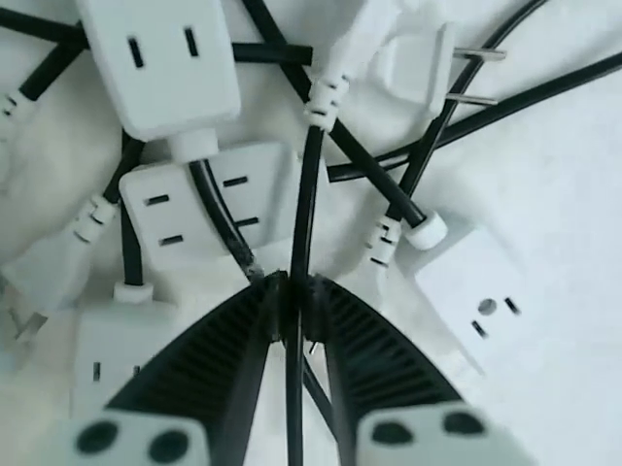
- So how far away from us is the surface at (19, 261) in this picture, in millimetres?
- 139 mm.
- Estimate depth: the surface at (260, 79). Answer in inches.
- 5.3 in.
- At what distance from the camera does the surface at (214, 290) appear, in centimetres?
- 15.3 cm.
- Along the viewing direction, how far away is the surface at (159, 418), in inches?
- 3.0 in.
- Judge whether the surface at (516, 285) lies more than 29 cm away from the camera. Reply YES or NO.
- NO.
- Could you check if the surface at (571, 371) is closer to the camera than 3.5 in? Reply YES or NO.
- NO.
